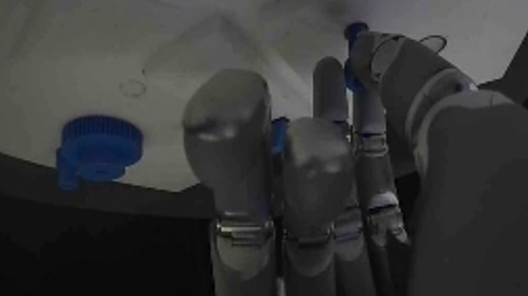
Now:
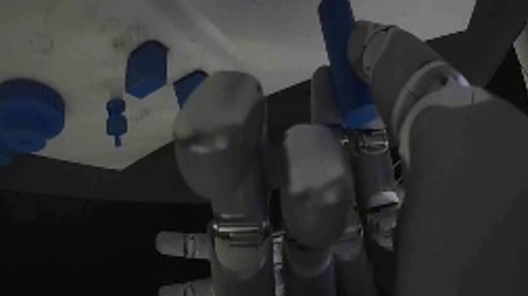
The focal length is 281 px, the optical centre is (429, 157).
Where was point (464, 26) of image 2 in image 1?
[500, 75]
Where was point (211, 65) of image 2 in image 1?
[293, 115]
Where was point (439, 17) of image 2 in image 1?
[482, 72]
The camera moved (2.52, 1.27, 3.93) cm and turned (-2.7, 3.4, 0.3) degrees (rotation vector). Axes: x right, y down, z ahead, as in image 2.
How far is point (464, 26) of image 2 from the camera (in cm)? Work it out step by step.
In image 1: (500, 75)
Lens distortion: too large to triangulate
Depth ≈ 23.0 cm
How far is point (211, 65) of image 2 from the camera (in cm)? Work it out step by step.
In image 1: (293, 115)
Lens distortion: too large to triangulate
Depth ≈ 13.9 cm
